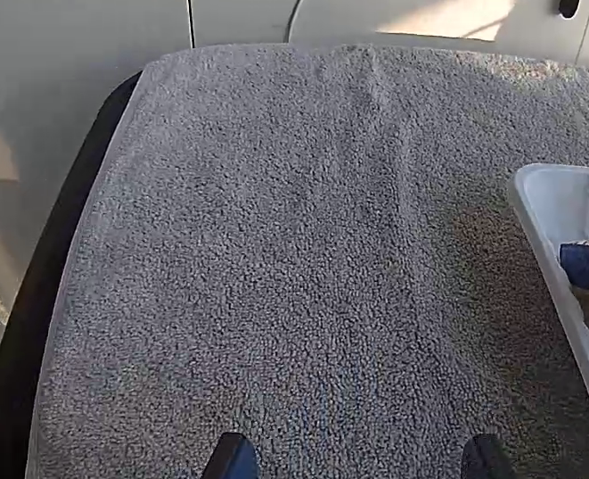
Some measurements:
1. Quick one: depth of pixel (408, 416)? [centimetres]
19
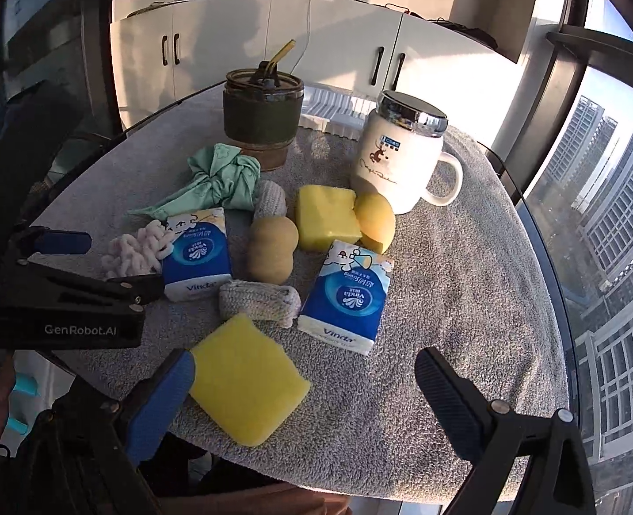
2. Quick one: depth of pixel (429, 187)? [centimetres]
36
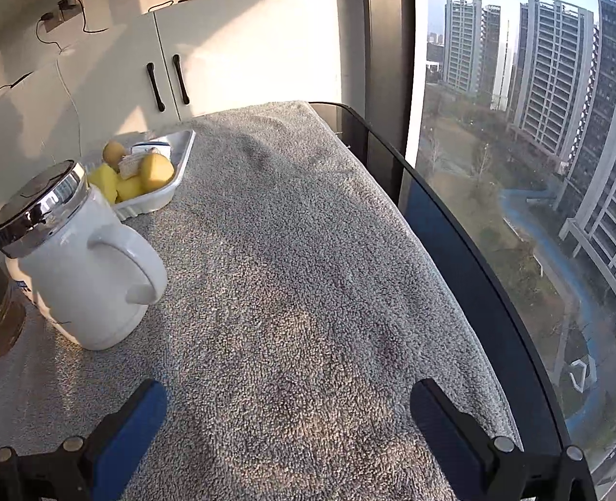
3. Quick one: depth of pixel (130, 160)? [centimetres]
30
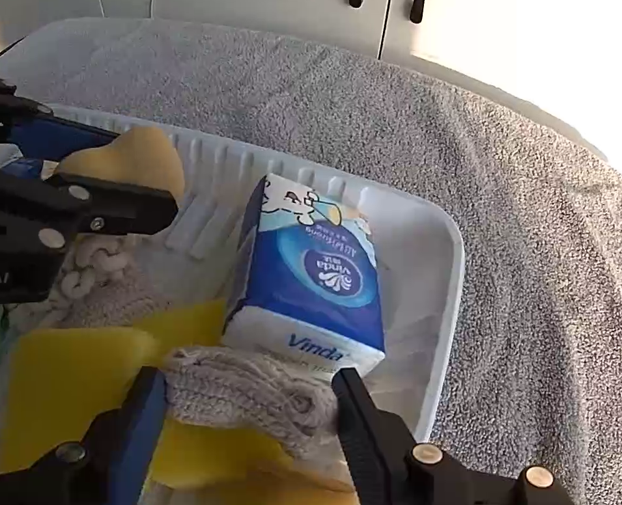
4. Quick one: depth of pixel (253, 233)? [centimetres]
14
